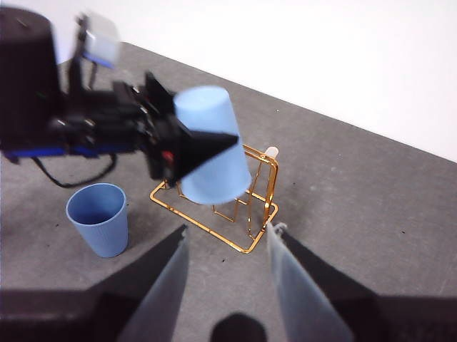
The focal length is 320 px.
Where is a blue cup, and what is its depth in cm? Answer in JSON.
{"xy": [96, 209], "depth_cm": 52.6}
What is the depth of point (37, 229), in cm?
55.6
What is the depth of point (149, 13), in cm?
96.7
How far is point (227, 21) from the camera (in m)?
0.858
